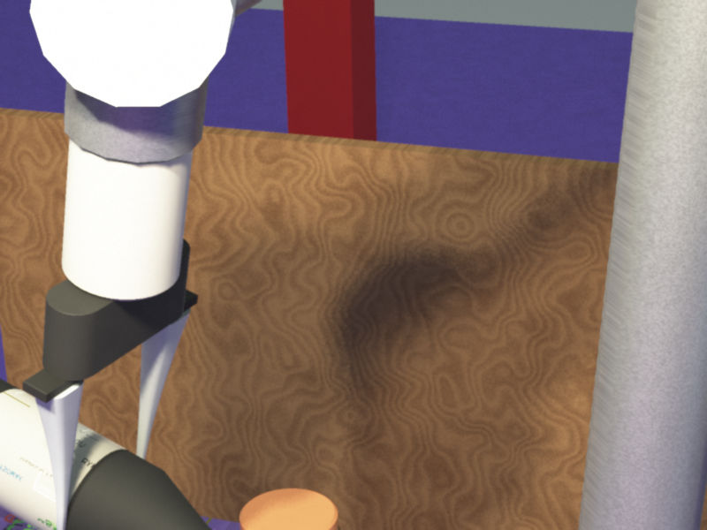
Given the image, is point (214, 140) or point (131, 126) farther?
point (214, 140)

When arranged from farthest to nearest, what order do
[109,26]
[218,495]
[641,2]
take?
[218,495] > [641,2] > [109,26]

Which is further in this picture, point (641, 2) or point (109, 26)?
point (641, 2)

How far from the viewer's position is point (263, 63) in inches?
203.74

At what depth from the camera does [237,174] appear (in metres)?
1.536

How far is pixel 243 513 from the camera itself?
3.523 feet

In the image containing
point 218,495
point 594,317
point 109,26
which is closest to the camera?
point 109,26

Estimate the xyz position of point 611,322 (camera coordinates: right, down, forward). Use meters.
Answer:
(0.129, 0.029, 0.793)

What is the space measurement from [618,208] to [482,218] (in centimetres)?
69.2

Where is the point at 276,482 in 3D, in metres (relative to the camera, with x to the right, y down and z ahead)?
(-0.081, 0.227, 1.660)

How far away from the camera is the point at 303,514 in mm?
1071

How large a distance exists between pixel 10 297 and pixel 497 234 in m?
0.545

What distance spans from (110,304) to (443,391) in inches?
32.88

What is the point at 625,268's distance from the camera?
2.542ft

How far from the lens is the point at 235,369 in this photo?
1623 mm

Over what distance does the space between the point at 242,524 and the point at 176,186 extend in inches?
15.64

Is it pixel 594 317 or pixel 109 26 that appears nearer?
pixel 109 26

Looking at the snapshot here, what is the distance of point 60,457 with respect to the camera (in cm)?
78.5

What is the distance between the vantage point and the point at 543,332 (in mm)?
1491

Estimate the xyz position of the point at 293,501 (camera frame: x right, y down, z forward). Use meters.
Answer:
(-0.041, 0.162, 1.087)

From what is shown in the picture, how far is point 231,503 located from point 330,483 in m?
0.120

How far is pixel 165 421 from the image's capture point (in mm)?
1678

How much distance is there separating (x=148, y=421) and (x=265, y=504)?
0.251 m
